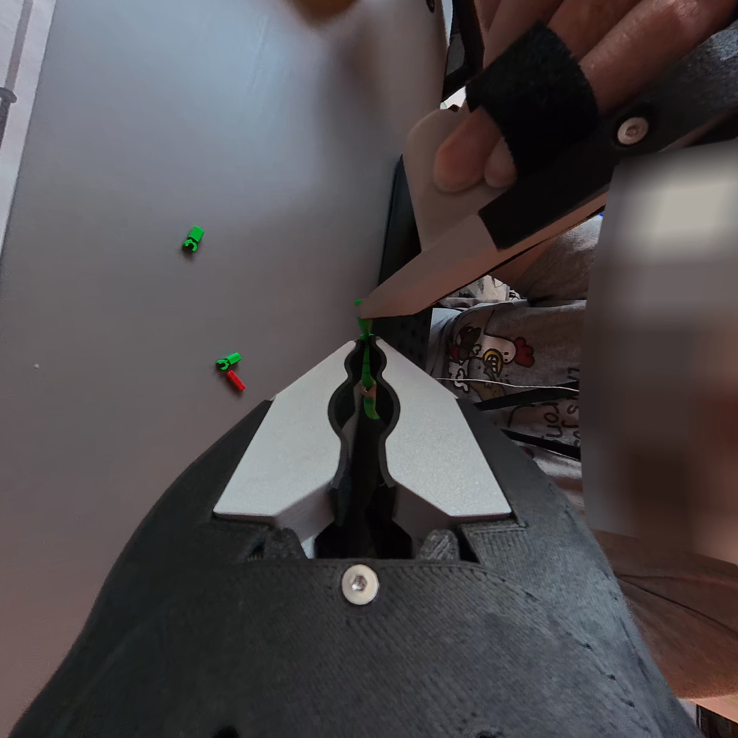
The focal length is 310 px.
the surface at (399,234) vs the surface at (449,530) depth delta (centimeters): 26.6
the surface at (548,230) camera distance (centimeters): 9.4
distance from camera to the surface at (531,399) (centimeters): 35.6
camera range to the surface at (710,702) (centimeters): 273.3
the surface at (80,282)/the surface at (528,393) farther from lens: surface at (528,393)
